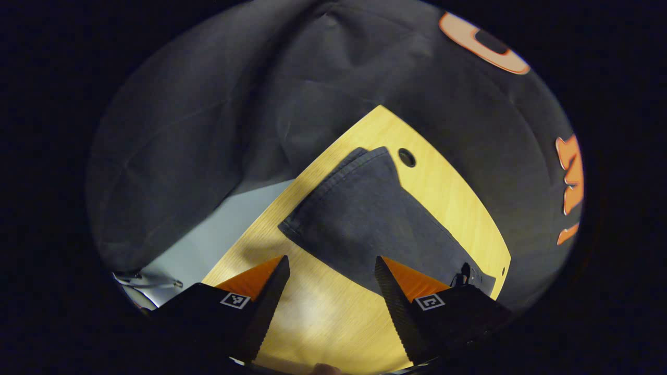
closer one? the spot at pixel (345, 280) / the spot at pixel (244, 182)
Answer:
the spot at pixel (345, 280)
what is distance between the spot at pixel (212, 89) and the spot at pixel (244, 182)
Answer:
70.4 centimetres
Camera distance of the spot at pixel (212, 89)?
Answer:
24.5 centimetres
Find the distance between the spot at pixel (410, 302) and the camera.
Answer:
6.5 centimetres
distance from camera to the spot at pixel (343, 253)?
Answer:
22.1 centimetres
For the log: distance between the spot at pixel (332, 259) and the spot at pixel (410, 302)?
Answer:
15.9 centimetres
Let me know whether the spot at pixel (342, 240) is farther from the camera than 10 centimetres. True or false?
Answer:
true
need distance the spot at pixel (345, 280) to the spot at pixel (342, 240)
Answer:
6.8 centimetres
